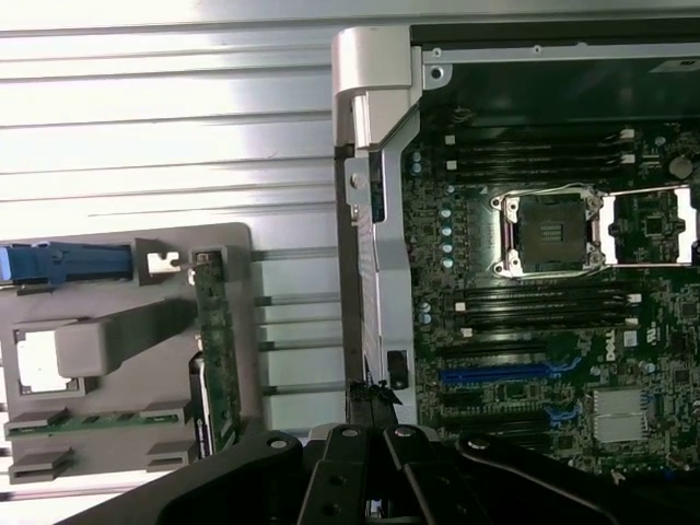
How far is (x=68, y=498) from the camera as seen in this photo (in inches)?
14.87

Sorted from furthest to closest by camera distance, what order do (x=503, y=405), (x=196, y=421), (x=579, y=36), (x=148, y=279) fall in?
(x=503, y=405) → (x=148, y=279) → (x=196, y=421) → (x=579, y=36)

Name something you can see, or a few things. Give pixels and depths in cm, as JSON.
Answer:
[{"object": "gpu", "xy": [217, 350], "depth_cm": 31.7}]

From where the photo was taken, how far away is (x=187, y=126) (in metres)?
0.37

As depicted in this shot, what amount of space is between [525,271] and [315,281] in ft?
0.59

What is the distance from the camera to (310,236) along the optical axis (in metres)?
0.38

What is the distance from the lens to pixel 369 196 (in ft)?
0.74

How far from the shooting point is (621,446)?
372mm

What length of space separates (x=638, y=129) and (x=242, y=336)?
38.3cm

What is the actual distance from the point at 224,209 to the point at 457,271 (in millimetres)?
207

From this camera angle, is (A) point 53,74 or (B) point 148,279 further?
(A) point 53,74

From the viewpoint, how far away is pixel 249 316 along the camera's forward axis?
37.3cm

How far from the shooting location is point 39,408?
1.199 ft

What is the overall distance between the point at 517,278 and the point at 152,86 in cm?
35.5

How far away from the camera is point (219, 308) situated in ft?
1.08

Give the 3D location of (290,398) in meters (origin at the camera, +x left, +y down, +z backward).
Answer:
(0.052, 0.116, -0.380)

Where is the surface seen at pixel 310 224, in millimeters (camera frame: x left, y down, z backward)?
(34, -37, -376)

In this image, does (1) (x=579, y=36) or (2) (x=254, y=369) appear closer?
(1) (x=579, y=36)
